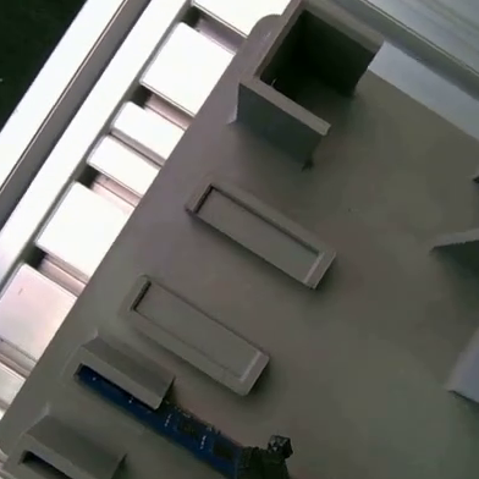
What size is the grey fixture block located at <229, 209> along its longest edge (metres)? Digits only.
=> 0.056
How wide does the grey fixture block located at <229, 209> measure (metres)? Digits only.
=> 0.018
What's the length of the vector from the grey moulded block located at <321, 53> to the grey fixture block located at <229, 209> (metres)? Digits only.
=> 0.065
